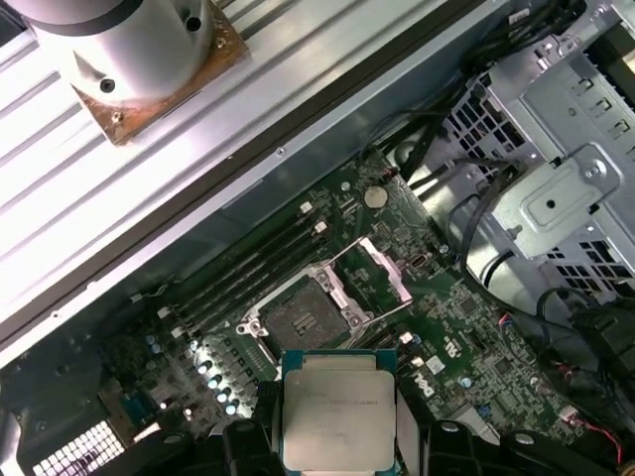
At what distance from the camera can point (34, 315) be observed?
7.55 inches

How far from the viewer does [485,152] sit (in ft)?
1.067

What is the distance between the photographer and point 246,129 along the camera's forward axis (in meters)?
0.370

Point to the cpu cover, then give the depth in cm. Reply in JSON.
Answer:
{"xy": [376, 277], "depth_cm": 34.0}

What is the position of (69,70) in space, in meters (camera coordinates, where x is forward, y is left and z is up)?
(0.328, 0.207, 0.144)

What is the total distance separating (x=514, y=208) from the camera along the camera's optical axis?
261mm

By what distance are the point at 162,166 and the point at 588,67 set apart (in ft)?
1.149

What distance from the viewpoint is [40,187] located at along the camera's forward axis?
0.368 meters

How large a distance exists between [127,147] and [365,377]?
32.8cm

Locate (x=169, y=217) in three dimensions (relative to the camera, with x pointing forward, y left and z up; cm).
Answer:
(19.4, 7.2, 1.2)

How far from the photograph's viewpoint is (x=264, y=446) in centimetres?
9.7

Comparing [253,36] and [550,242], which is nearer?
[550,242]

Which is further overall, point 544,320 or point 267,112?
point 267,112

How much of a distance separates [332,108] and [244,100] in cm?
20.2

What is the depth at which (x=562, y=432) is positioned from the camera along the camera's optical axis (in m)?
0.328

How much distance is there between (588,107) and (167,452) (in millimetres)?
314

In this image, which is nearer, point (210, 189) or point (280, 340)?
point (210, 189)

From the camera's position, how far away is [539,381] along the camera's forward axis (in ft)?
1.090
